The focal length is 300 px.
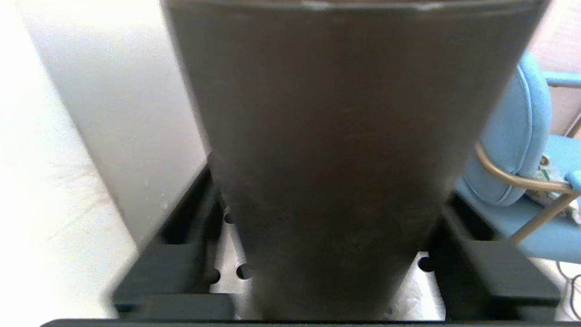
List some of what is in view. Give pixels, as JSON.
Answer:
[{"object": "cup", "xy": [345, 159]}]

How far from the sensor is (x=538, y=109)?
494mm

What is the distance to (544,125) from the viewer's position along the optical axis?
1.649ft

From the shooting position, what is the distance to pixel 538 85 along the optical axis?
488 mm

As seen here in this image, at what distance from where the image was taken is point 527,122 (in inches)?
20.10

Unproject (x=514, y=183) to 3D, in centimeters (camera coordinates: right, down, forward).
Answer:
(45.4, 3.3, 58.7)

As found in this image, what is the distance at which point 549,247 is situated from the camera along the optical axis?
0.69 meters

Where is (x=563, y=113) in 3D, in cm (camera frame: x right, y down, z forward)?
(101.3, -19.8, 107.3)

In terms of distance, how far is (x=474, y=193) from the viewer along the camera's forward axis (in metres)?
0.73

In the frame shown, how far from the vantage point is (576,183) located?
54.9cm

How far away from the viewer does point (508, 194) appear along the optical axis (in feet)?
2.08
